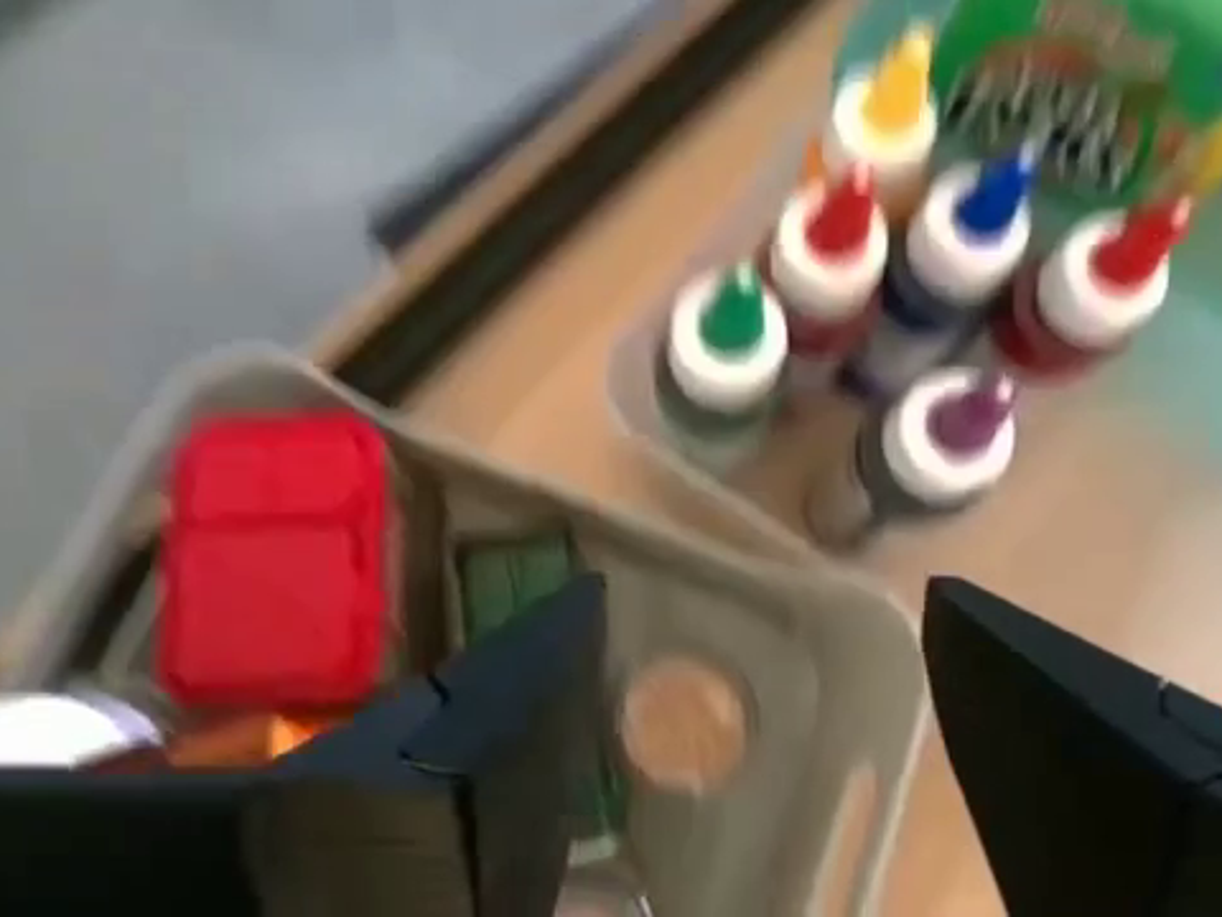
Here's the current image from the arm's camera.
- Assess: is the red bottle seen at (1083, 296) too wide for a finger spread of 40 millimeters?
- No.
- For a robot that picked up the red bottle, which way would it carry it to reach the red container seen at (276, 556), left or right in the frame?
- Left.
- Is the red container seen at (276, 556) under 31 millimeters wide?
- No.
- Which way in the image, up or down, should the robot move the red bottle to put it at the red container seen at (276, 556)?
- Down.
